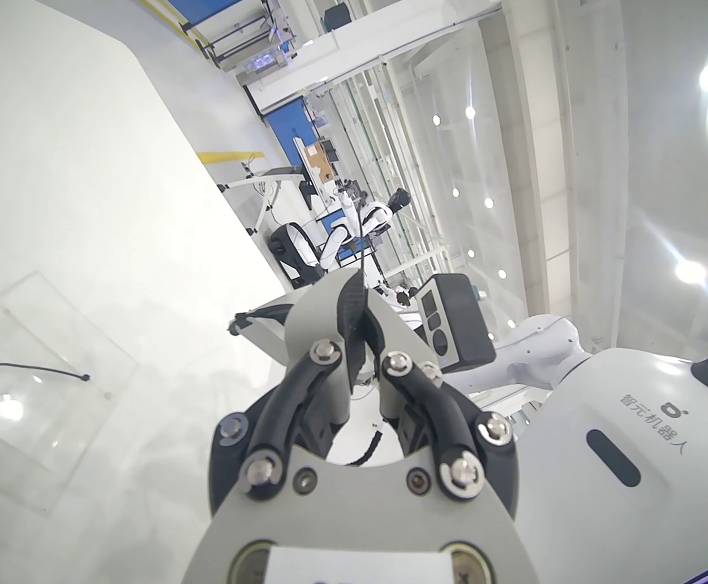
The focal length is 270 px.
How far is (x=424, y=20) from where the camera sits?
3.619 metres

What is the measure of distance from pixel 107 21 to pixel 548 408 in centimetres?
302.4

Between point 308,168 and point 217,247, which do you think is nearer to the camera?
point 217,247

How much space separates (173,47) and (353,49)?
2628 millimetres

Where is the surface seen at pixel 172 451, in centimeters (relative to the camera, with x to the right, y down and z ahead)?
(-16.7, 14.7, 24.4)

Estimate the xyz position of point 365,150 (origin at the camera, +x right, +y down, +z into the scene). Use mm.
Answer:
(256, -3048, 5762)

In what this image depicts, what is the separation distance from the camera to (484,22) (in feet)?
11.608

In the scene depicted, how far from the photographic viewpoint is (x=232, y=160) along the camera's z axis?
276.5 cm

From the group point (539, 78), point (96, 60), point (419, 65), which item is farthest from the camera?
point (419, 65)

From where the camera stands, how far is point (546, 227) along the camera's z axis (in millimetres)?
4251

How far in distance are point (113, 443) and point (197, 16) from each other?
4420 mm

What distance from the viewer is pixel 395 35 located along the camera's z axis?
377.5 cm

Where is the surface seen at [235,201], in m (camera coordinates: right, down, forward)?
(-1.043, -0.794, 2.371)

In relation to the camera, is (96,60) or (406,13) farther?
(406,13)

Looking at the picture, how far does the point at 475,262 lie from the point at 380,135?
3503 mm

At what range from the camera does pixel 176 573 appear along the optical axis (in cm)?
19.2

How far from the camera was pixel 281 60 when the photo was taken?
13.480ft

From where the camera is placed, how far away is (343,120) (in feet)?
17.998

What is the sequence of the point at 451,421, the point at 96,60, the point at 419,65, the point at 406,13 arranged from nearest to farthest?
the point at 451,421
the point at 96,60
the point at 406,13
the point at 419,65

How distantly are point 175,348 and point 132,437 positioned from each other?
0.105 m

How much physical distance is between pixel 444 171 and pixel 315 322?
6.460 m

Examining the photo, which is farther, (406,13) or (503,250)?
(503,250)

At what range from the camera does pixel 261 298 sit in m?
0.575
